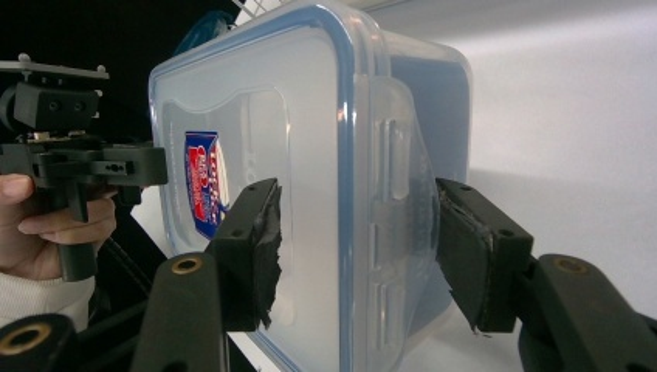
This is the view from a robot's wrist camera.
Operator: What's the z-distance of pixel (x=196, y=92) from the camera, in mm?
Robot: 188
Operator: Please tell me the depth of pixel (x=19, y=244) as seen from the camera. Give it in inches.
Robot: 9.6
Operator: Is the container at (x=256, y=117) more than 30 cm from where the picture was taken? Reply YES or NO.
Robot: NO
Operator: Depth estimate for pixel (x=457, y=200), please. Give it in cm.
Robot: 8.8
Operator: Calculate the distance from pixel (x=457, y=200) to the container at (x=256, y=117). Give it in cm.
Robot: 7.8
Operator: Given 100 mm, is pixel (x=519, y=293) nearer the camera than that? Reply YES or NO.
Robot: YES
